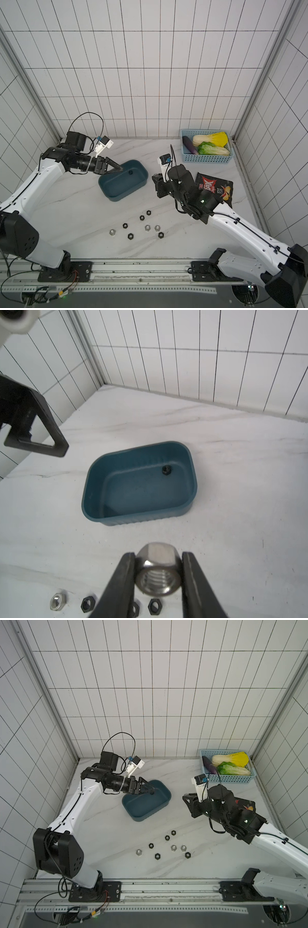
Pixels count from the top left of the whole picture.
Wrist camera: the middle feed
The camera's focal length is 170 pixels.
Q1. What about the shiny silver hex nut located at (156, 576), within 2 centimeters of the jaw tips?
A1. Yep.

